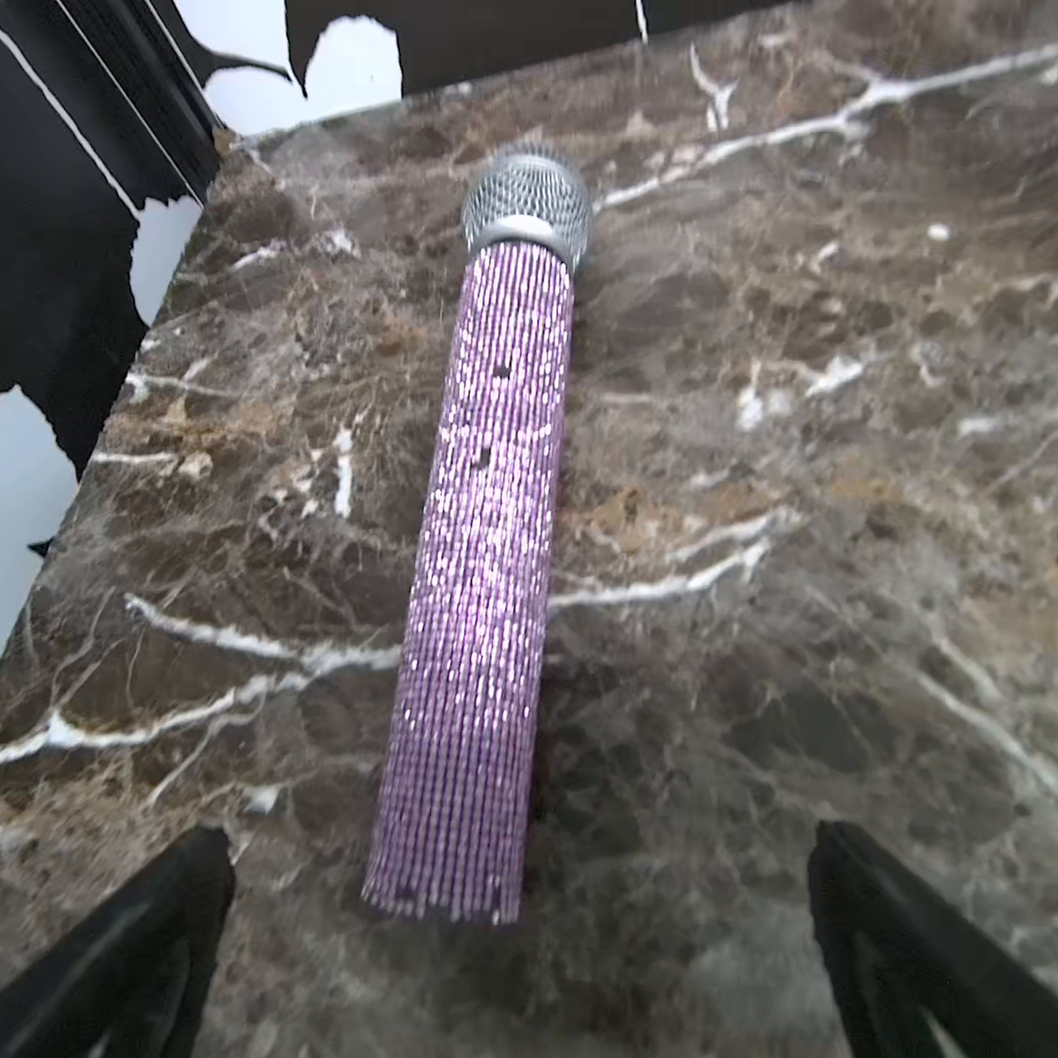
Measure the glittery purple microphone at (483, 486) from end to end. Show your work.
Real size ≈ 21.7 cm
Opposite edges: (439, 913), (519, 150)
Size in pixels = √((519 - 439)² + (913 - 150)²) = 767 px
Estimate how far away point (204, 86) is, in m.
0.384
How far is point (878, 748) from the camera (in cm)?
14.5
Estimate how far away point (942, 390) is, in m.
0.186
